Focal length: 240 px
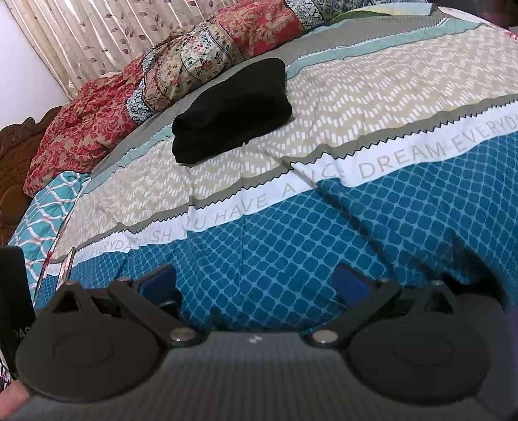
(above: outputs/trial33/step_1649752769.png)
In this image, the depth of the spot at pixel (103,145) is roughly 30.2 in.
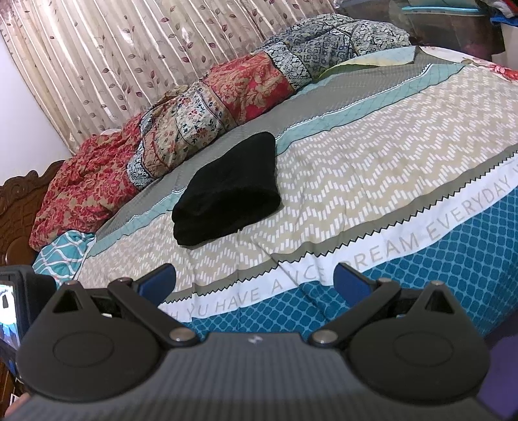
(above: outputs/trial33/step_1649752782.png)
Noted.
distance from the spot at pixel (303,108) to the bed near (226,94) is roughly 10.0 in
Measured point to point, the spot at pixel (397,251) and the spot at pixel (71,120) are 71.5 in apart.
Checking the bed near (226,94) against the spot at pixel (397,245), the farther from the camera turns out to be the bed near (226,94).
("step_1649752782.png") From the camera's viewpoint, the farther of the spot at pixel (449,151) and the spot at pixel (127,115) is the spot at pixel (127,115).
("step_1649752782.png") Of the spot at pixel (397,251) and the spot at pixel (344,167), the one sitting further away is the spot at pixel (344,167).
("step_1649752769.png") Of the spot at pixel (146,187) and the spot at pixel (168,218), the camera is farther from the spot at pixel (146,187).
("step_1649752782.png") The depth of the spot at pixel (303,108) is 24.1 in.
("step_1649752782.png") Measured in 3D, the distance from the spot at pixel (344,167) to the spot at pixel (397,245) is 6.3 in.
